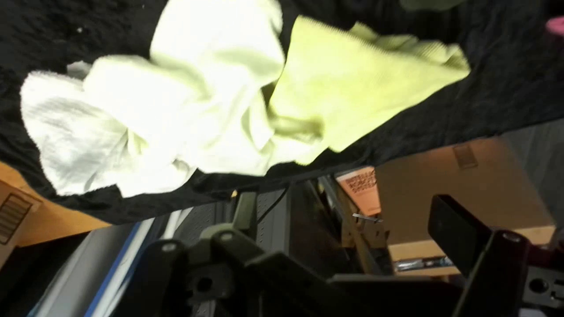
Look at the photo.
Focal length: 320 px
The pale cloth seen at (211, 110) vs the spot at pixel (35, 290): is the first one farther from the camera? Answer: No
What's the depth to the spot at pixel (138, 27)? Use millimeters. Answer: 310
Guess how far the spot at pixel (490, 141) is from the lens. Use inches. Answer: 32.3
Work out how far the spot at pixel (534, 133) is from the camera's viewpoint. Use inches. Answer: 57.6
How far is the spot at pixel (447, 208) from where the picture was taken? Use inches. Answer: 5.7
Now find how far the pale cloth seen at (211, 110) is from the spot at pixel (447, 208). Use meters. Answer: 0.269
